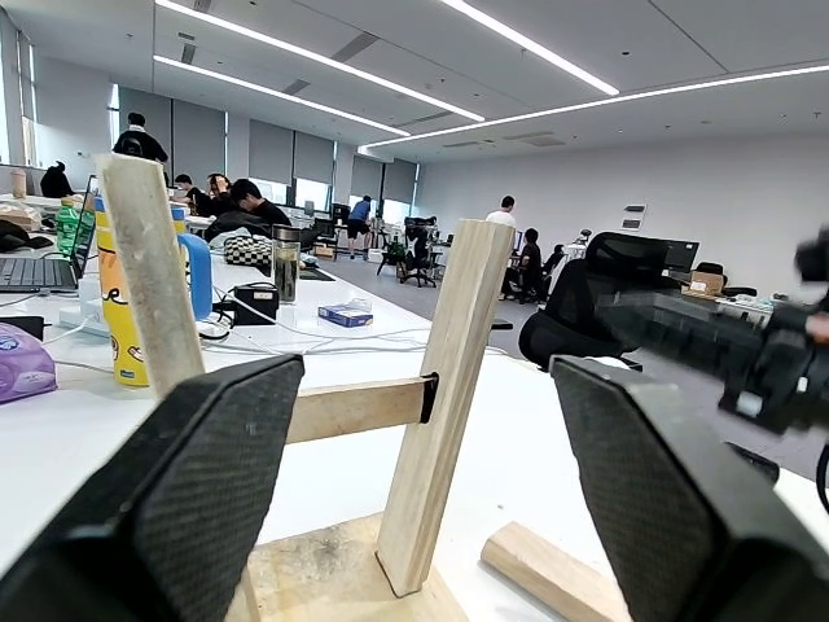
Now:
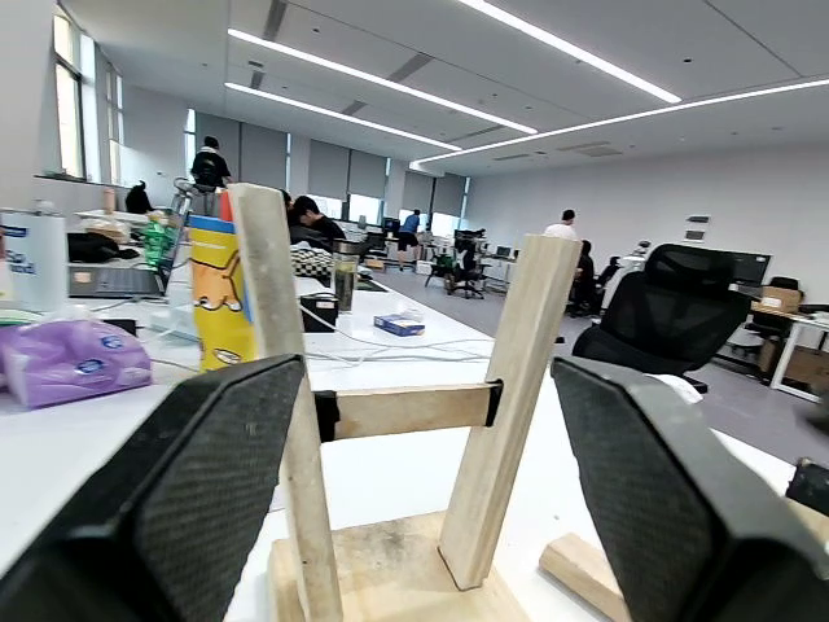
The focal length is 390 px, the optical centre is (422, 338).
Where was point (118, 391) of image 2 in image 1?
[17, 399]
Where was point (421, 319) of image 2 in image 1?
[369, 309]
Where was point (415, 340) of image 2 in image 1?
[362, 330]
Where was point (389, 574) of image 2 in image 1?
[320, 588]
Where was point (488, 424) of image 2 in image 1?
[424, 420]
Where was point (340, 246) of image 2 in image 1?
[279, 233]
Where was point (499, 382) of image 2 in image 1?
[434, 376]
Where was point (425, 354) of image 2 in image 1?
[371, 345]
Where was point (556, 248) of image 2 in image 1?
[489, 233]
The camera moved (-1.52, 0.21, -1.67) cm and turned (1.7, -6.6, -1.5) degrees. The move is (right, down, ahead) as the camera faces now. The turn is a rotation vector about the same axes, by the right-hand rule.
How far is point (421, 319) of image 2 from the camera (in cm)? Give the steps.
Same point in image 1: (369, 309)
Lens distortion: small
With the camera's turn undone = (369, 309) rotated by (-1.7, 6.6, 1.5) degrees = (415, 320)
Disparity in x = 415 − 421 = -6 px, too small to triangulate
Estimated depth ≈ 101.6 cm
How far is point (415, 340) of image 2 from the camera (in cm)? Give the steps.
Same point in image 1: (362, 330)
Lens distortion: small
With the camera's turn undone = (362, 330) rotated by (-1.7, 6.6, 1.5) degrees = (407, 341)
Disparity in x = 407 − 415 = -8 px, too small to triangulate
Estimated depth ≈ 86.0 cm
